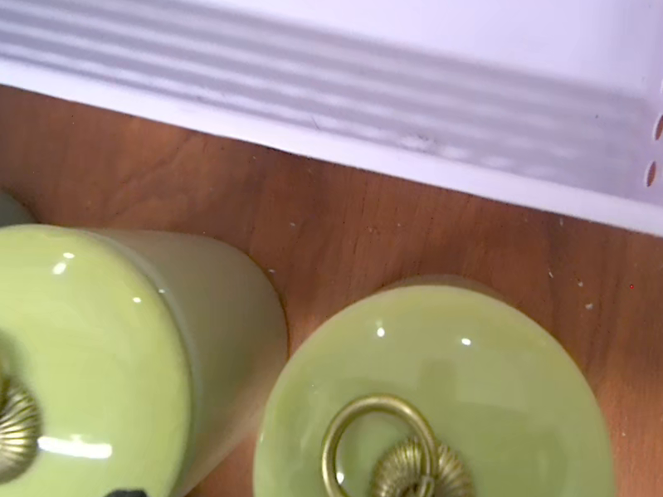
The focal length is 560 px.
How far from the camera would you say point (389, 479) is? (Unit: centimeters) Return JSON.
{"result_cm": 11.5}
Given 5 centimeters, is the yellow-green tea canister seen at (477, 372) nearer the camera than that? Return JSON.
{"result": false}
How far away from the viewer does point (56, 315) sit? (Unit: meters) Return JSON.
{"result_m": 0.136}
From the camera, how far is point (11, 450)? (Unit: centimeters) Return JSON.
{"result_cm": 13.2}
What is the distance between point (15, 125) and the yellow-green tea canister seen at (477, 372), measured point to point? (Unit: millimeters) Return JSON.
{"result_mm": 212}
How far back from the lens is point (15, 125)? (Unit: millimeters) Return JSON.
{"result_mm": 243}
